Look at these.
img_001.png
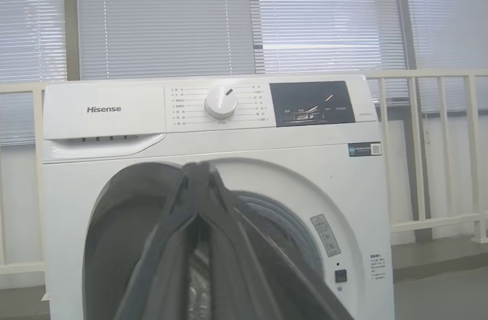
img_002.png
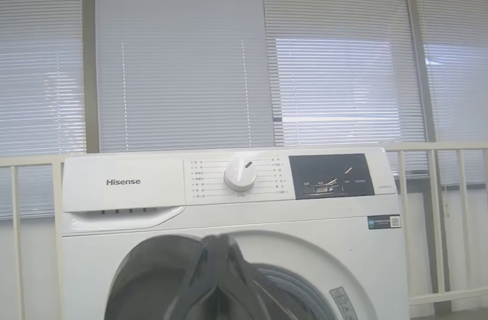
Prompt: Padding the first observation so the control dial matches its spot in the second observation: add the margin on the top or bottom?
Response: top

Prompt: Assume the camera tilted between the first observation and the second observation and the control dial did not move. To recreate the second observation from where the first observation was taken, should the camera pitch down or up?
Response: up

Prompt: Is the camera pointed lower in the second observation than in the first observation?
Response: no

